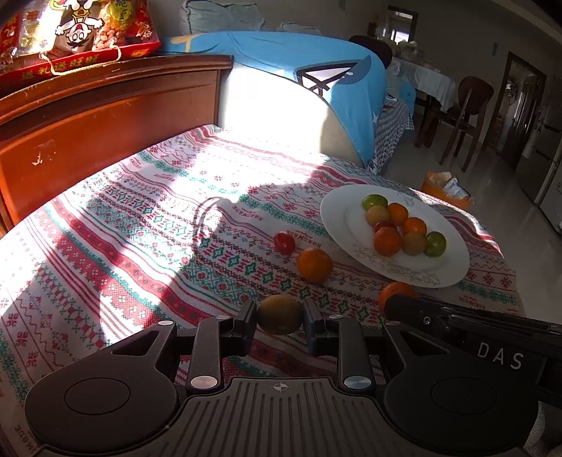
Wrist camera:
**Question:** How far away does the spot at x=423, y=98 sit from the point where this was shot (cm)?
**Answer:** 250.9 cm

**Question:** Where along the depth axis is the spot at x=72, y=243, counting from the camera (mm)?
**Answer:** 212 mm

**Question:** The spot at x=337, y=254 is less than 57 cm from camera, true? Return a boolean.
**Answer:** true

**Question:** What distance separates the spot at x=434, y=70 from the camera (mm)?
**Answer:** 1758 mm

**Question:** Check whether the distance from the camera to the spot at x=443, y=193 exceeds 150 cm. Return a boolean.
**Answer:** false

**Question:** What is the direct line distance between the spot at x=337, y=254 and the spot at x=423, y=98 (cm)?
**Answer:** 330.9 cm

